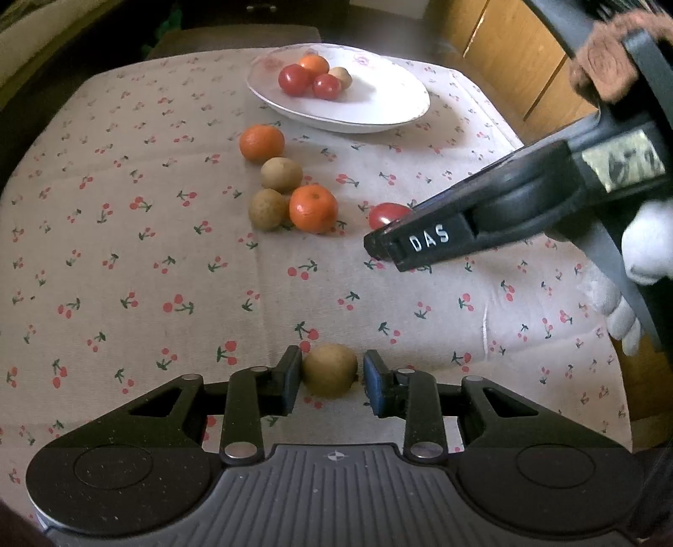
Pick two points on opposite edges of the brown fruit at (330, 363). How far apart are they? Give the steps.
Real size ≈ 2.8 cm
Opposite edges: (330, 343), (330, 399)
Size in the image = 399 - 343 = 56 px
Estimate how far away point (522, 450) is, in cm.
5.4
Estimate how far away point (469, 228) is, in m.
0.096
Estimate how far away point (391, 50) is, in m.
1.008
